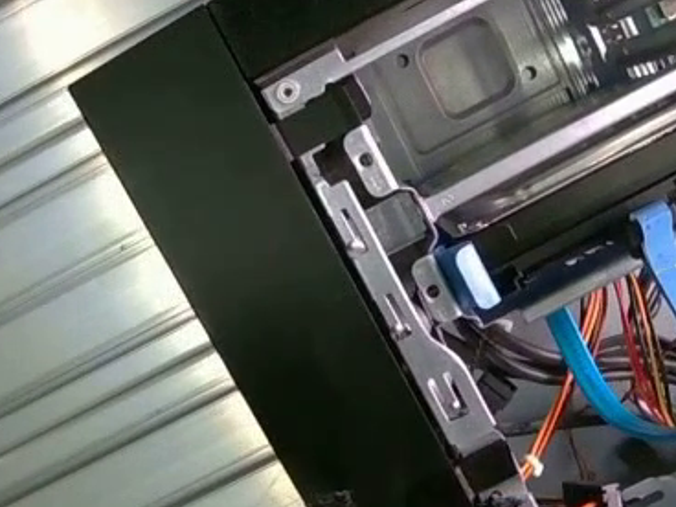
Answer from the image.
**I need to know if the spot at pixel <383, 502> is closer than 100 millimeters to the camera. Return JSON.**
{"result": false}

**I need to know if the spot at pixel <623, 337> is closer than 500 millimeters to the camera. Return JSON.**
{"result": true}

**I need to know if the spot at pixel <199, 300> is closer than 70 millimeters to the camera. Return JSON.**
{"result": false}

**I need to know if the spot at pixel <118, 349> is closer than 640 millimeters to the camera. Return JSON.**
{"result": true}

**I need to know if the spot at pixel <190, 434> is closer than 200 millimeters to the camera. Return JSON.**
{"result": false}

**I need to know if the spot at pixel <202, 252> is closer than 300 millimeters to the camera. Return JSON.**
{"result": true}

